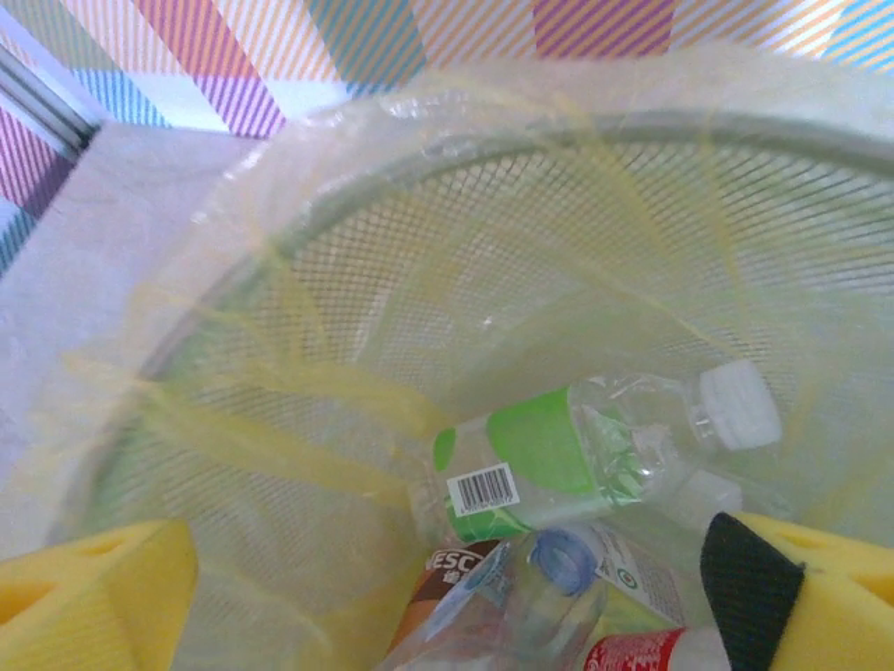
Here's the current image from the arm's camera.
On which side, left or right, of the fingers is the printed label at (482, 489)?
Compared with the jaws, the printed label at (482, 489) is off to the right.
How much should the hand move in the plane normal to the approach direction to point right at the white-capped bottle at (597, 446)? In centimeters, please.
In the gripper frame, pointing the fingers straight at the white-capped bottle at (597, 446) calls for a shift of 6.4 cm right and 7.0 cm down.
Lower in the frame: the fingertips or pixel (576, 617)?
In the frame, pixel (576, 617) appears lower than the fingertips.
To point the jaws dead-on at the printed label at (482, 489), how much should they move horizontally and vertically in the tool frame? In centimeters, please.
To center the printed label at (482, 489) on the tool axis, the gripper moves 1.7 cm right and 9.6 cm down.
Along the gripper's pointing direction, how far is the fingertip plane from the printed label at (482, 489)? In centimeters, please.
For the fingertips to be even with the printed label at (482, 489), the arm must advance 12.2 cm.
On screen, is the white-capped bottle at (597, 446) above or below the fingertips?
In the photo, the white-capped bottle at (597, 446) is above the fingertips.
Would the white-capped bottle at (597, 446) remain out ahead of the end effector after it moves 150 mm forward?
nope
